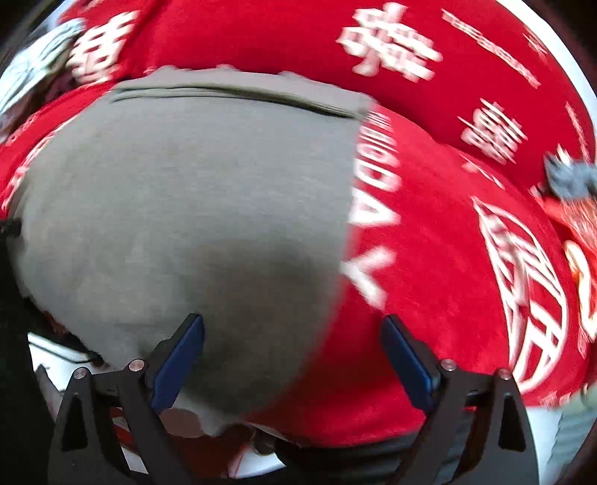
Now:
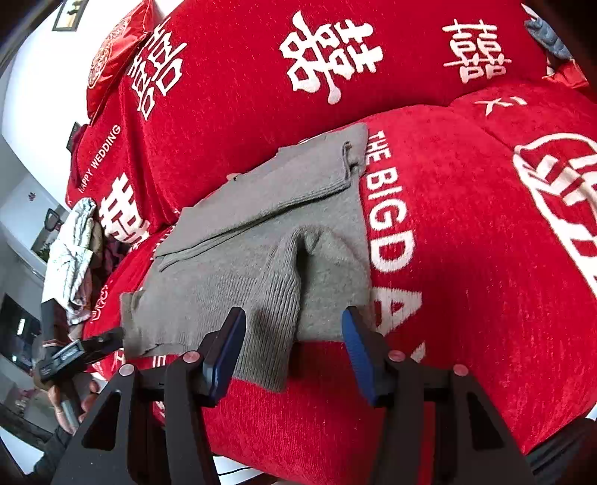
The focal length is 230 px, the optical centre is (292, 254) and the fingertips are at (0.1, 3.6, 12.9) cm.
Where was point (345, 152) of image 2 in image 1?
[363, 101]
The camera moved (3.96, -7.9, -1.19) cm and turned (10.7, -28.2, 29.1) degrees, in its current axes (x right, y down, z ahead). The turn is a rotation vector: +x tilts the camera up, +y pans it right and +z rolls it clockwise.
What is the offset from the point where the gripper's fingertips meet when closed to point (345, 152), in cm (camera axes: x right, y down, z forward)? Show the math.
Match in image 1: (363, 101)
Lens distortion: too large to triangulate
Estimated depth ~ 21.7 cm
Right of the camera ~ 5.5 cm
Down from the camera ~ -10.6 cm
Offset = (right, down, depth) - fingertips = (5.5, -10.6, 21.7) - (0.1, 3.6, 12.9) = (5.4, -14.2, 8.8) cm
Between the fingers? no
